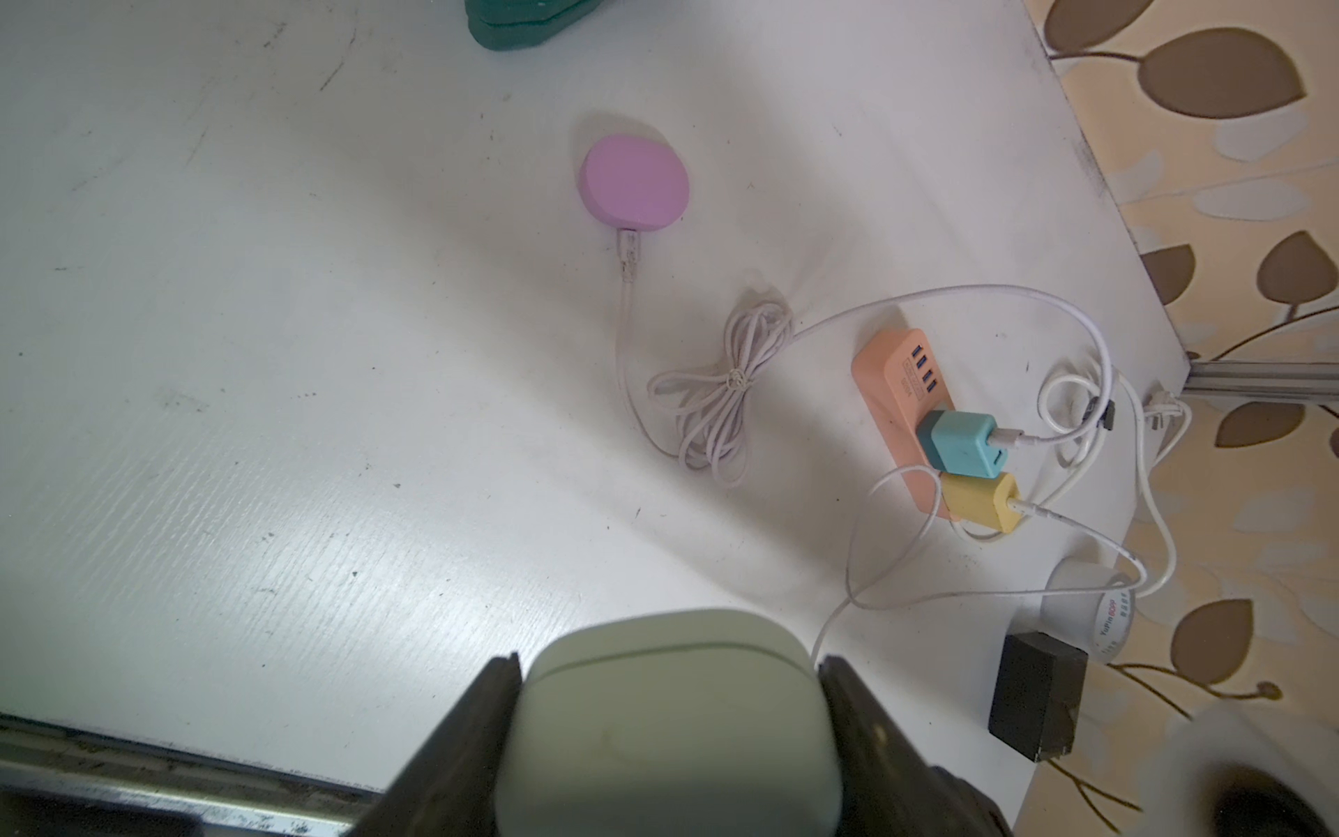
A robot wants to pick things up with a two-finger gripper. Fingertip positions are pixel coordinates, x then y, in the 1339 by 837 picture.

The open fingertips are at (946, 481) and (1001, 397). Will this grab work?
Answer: Yes

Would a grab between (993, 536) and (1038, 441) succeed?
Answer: No

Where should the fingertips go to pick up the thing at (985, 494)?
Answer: [[1009, 537], [1011, 421]]

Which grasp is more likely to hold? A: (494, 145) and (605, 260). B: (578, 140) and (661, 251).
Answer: B

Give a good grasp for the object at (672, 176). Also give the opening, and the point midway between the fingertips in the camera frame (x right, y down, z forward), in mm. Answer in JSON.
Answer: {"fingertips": [[584, 127], [667, 250]], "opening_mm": 74, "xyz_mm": [-22, -119, 264]}

